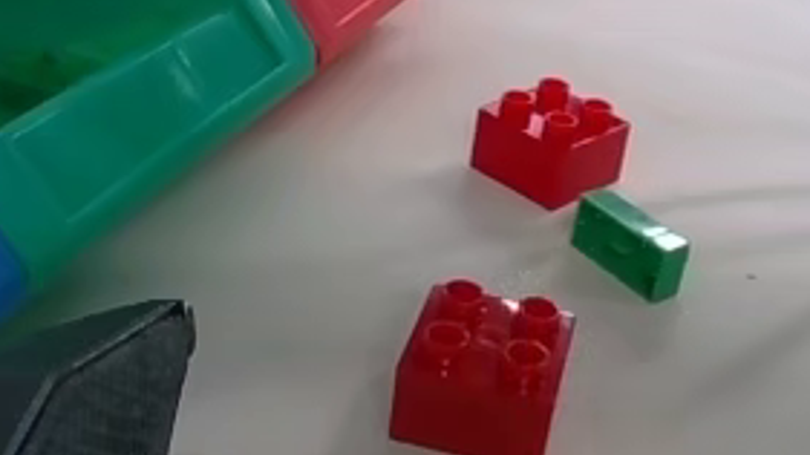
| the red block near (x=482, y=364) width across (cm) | 3.0 |
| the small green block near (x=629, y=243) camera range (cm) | 27.9 |
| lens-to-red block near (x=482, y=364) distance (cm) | 21.9 |
